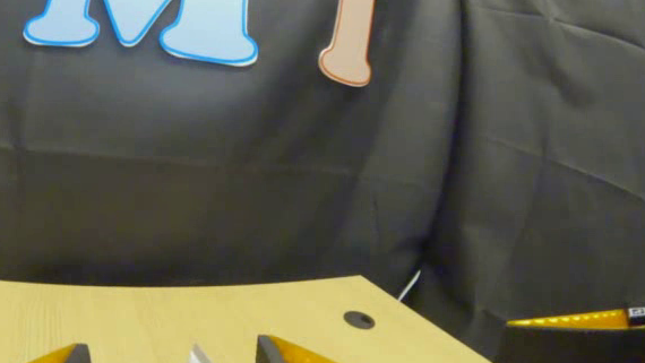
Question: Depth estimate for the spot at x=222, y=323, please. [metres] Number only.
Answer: 0.466

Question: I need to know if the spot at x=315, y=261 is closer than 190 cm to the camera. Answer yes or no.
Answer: yes

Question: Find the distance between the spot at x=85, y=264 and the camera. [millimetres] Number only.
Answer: 513

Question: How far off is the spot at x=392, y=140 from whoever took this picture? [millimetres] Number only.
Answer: 859

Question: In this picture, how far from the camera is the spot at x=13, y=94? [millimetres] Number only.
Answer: 390

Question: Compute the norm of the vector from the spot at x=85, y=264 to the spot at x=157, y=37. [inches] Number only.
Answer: 18.6

